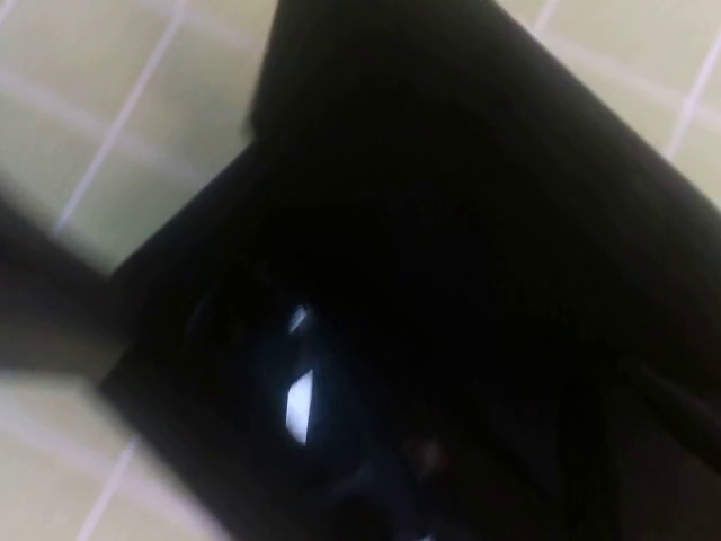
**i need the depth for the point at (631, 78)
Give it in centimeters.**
About 19.4 centimeters.

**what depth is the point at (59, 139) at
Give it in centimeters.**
About 21.0 centimeters.

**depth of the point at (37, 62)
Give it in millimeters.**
About 215 millimeters.

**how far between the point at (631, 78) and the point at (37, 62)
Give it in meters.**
About 0.178 meters.

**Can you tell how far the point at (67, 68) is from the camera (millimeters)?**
About 214 millimeters.

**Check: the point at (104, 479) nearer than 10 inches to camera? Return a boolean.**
True

